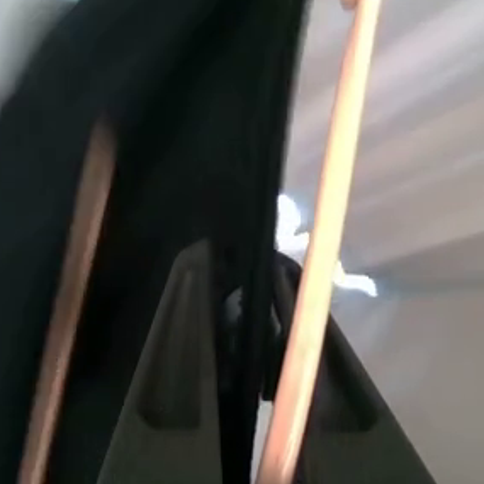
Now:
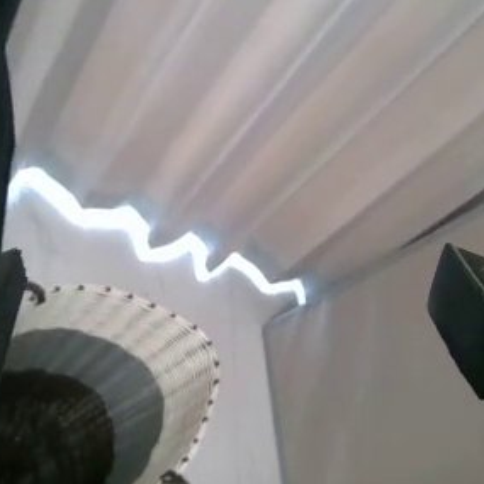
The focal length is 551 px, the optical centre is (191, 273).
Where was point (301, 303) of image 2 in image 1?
[372, 300]
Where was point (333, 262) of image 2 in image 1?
[421, 273]
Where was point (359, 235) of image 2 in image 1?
[459, 256]
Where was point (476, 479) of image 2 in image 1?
out of view
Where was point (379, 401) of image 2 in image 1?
[411, 415]
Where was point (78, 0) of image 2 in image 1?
out of view
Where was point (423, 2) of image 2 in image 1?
out of view
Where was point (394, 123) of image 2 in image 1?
out of view
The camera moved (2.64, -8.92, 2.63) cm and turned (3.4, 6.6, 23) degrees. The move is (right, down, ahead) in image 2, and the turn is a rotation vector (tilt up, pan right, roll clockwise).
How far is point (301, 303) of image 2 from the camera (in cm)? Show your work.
Match in image 1: (372, 300)
Lens distortion: small
Without the rotation = (372, 300) rotated by (-3.4, -6.6, -23) degrees = (308, 272)
Shift in y = 272 - 303 = -31 px
Pixels from centre = 272 - 273 = -1 px
Depth = (focal length · move down - pixels from centre · move ahead) / shift = (551 · (-8.92) - (-1) · 2.63) / (-31) = (-4914.92 - (-2.63)) / (-31) = -4912.29 / (-31) = 158.5 cm
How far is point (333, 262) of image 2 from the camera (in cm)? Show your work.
Match in image 1: (421, 273)
Lens distortion: small
Without the rotation = (421, 273) rotated by (-3.4, -6.6, -23) degrees = (340, 230)
Shift in y = 230 - 262 = -32 px
Pixels from centre = 230 - 273 = -43 px
Depth = (focal length · move down - pixels from centre · move ahead) / shift = (551 · (-8.92) - (-43) · 2.63) / (-32) = (-4914.92 - (-113.09)) / (-32) = -4801.83 / (-32) = 150.1 cm
